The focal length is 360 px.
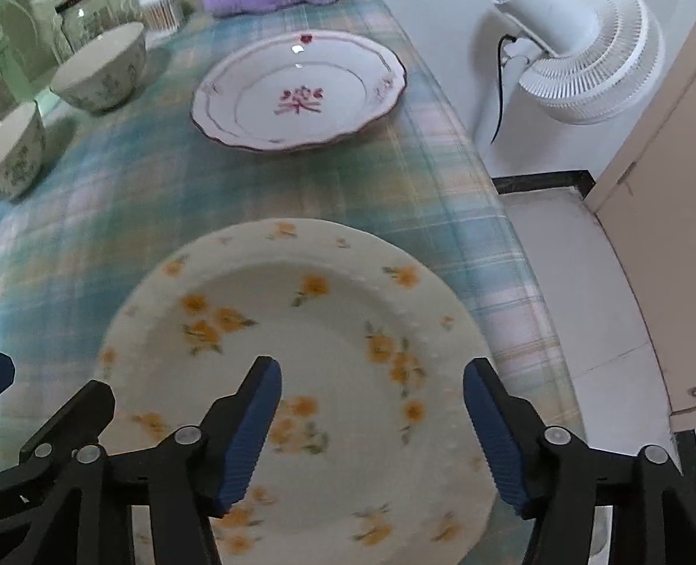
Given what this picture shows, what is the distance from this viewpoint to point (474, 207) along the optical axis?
0.231 meters

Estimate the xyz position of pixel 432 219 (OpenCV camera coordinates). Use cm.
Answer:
(5.5, -4.1, 22.8)

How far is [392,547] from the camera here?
0.408 feet

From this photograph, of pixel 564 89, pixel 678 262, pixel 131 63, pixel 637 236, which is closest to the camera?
pixel 131 63

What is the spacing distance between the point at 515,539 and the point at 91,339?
0.295m

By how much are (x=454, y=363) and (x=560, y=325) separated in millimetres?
961

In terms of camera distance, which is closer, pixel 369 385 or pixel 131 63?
pixel 369 385

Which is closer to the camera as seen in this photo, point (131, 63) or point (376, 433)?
point (376, 433)

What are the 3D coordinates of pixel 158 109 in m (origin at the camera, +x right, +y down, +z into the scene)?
(-0.195, -0.172, 0.297)

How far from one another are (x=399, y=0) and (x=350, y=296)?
568 millimetres

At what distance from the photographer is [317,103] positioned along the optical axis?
27.3cm

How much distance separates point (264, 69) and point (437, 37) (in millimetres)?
434

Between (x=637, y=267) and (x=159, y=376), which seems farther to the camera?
(x=637, y=267)

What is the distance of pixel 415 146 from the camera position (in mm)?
255

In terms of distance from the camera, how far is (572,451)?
6.3cm

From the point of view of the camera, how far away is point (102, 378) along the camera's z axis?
0.153 m

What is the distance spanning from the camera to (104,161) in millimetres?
273

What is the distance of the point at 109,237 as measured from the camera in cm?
23.7

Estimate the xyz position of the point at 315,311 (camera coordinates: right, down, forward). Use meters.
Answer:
(-0.017, 0.015, 0.182)

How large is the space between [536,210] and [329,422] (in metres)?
1.145

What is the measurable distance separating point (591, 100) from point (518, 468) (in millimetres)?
509

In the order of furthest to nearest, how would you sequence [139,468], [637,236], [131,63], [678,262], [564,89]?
1. [637,236]
2. [678,262]
3. [564,89]
4. [131,63]
5. [139,468]

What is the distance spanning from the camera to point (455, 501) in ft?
0.415
